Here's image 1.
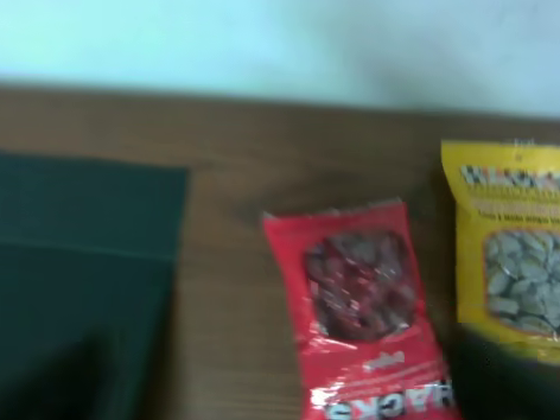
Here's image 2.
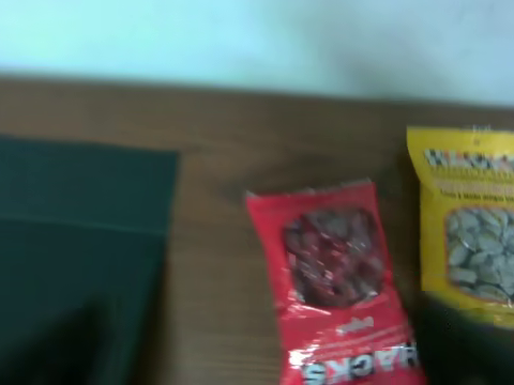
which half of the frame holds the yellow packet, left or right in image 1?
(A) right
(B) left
A

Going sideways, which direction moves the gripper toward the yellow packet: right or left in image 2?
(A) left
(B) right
B

